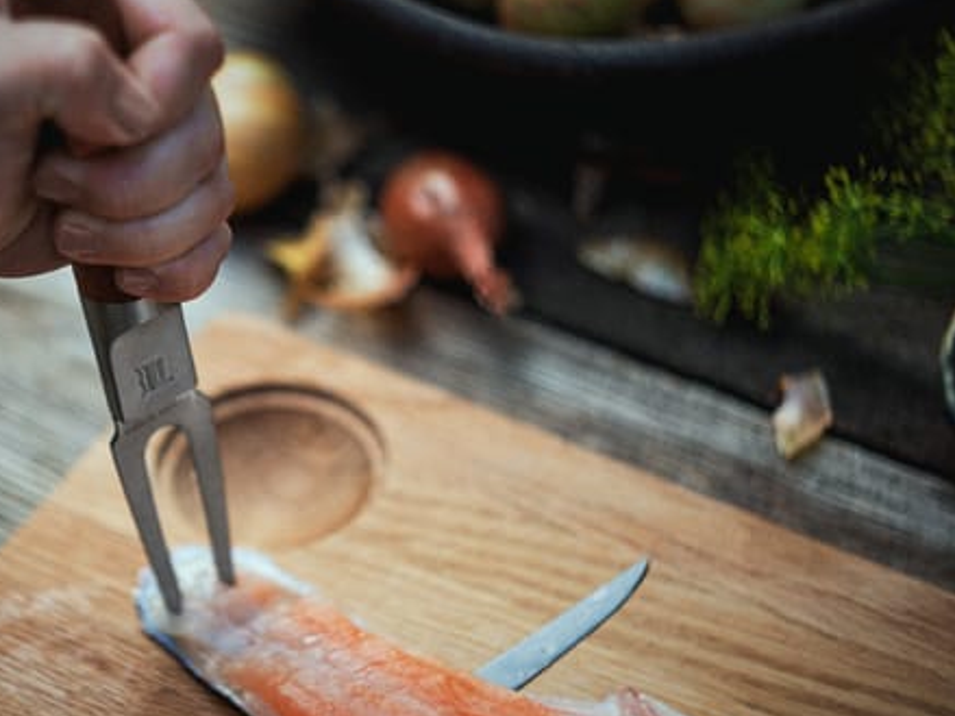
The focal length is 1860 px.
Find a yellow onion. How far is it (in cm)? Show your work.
Location: (259, 127)
Endpoints: (253, 51), (268, 201)
Apparent span = √((268 − 253)² + (201 − 51)²) = 151 px
Real span ≈ 6.4 cm
Distance = focal length × real span / apparent span = 1860 × 6.4 / 151 = 78.8 cm
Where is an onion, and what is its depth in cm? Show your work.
Location: (449, 223)
Endpoints: (403, 159), (507, 310)
Apparent span = √((507 − 403)² + (310 − 159)²) = 183 px
Real span ≈ 7.6 cm
Distance = focal length × real span / apparent span = 1860 × 7.6 / 183 = 77.2 cm
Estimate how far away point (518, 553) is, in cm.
66.0
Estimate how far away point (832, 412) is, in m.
0.722
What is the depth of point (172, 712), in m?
0.629
